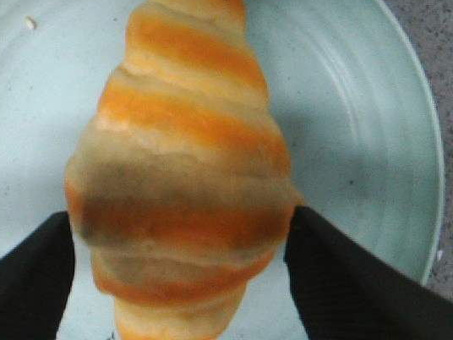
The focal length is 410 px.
Your fingertips get to the pale green plate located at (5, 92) if you move the hand 2.7 inches left, 1.1 inches up and 2.1 inches forward.
Expressed in the hand's own frame, the displacement to the bread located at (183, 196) is 0.0 inches left, 0.4 inches up and 0.3 inches forward.
